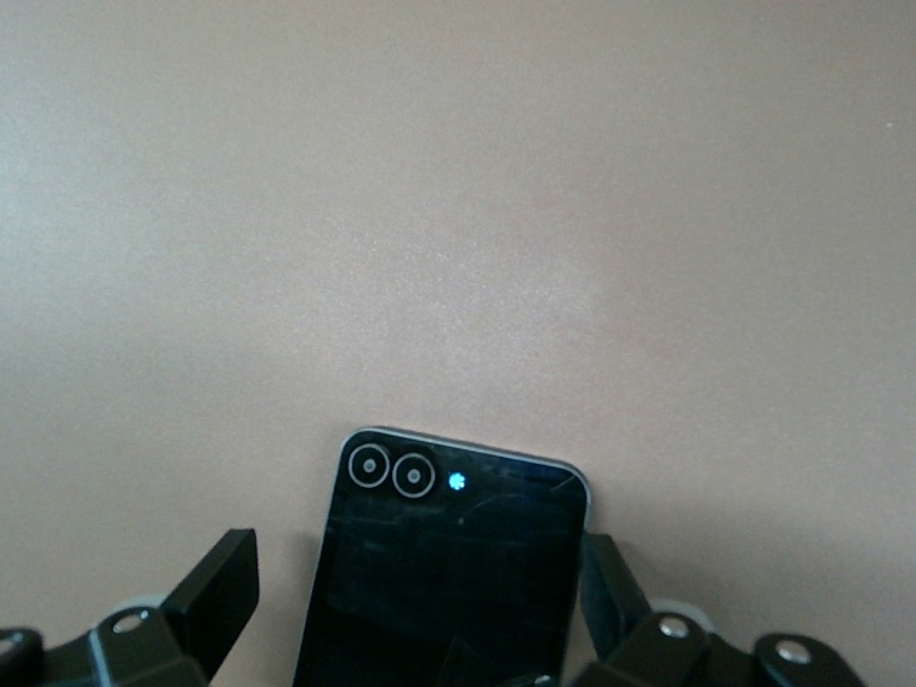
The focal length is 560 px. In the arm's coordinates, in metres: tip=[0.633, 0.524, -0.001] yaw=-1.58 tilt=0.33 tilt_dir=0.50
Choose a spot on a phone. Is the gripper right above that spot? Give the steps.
Phone: at (447, 576)
Going straight down, the gripper lands at: (425, 547)
Error right in the picture ≈ 0.007 m
Error up in the picture ≈ -0.008 m
Picture right, in the arm's axes = (cos(yaw), sin(yaw)) = (cos(-1.58), sin(-1.58)) = (-0.009, -1.000)
Picture up, in the arm's axes = (-sin(yaw), cos(yaw)) = (1.000, -0.009)
Move = error right × picture right + error up × picture up = 0.007 × (-0.009, -1.000) + (-0.008) × (1.000, -0.009) = (-0.008, -0.007) m
New position = tip + move = (0.633, 0.524) + (-0.008, -0.007) = (0.625, 0.517) m
Distance to move = √((-0.008)² + (-0.007)²) = 0.011 m
Lined up (within 0.02 m)? 0.011 < 0.02, so yes
